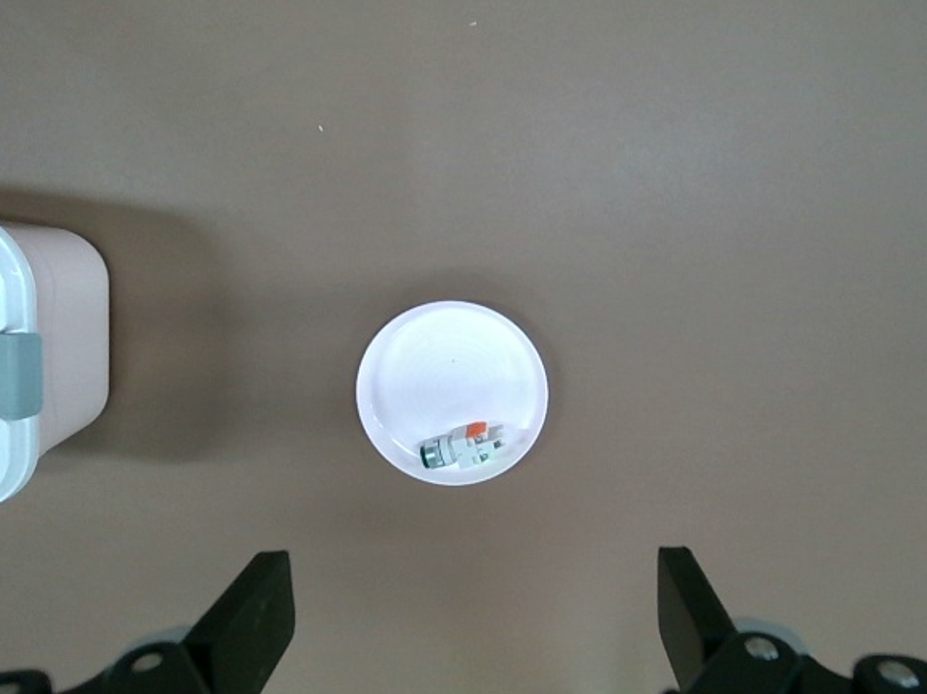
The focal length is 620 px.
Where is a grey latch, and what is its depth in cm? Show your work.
Location: (20, 348)
Opposite edges: (21, 334), (21, 419)
Span in the image = 419 − 334 = 85 px
True span ≈ 6.4 cm
Depth = focal length × true span ÷ span in the image = 620 × 6.4 ÷ 85 = 46.7 cm
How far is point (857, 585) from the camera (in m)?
0.657
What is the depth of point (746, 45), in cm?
55.9
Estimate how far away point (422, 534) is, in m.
0.647
